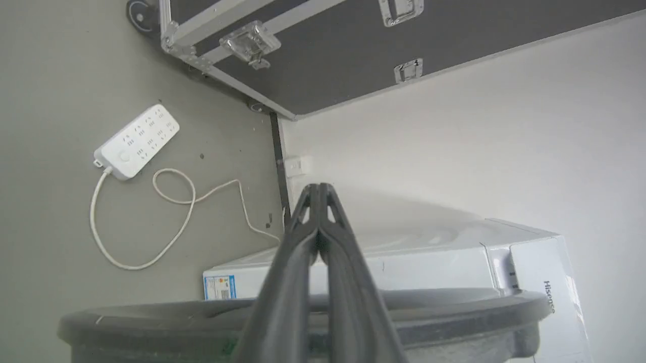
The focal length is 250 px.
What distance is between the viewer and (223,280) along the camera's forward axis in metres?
0.734

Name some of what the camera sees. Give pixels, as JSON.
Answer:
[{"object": "dark flight case", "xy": [327, 56]}, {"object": "white power strip", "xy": [136, 141]}]

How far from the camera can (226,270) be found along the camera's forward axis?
73.5 cm
